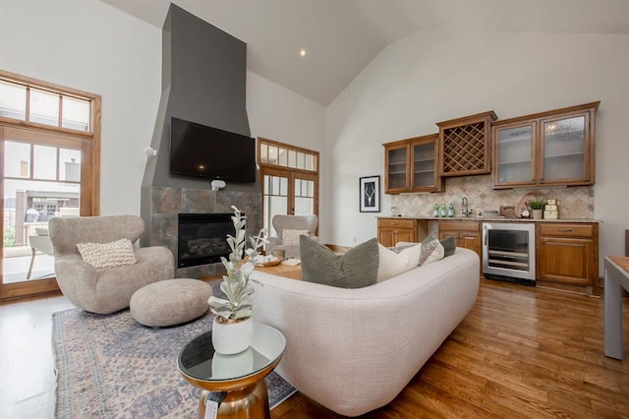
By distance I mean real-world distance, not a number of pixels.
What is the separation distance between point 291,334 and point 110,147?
3.86 m

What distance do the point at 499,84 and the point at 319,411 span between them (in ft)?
16.5

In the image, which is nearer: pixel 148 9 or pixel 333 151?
pixel 148 9

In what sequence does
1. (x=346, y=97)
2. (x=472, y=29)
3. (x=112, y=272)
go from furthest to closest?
(x=346, y=97) > (x=472, y=29) > (x=112, y=272)

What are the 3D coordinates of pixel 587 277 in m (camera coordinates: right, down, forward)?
(3.17, 0.79, 3.01)

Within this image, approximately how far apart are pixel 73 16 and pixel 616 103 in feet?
22.7

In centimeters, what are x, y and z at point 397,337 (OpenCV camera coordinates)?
(34, 52, 105)

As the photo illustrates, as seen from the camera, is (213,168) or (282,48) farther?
(282,48)

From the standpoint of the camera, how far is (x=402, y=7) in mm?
4359

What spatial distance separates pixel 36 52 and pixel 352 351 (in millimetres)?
4632

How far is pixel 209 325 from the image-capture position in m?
2.19

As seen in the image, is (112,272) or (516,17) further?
(516,17)

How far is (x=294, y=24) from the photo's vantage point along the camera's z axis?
174 inches

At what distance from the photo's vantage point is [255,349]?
105 cm

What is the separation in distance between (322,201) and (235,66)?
11.4 feet

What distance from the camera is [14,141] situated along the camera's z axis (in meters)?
2.99

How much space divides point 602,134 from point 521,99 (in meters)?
1.07

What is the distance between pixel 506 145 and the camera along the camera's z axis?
3764 mm

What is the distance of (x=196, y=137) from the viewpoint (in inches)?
152

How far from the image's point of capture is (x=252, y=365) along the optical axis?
935 mm

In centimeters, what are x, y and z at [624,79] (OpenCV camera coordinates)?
(388, -163, 324)

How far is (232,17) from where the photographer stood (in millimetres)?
4035

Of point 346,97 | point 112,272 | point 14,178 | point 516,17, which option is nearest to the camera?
point 112,272
